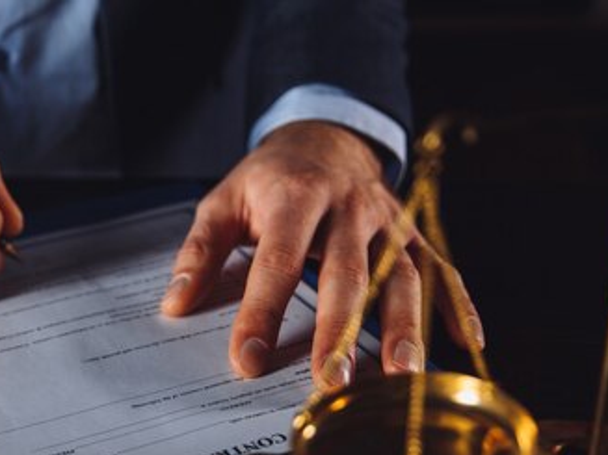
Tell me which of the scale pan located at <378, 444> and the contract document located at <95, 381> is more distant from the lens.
the contract document
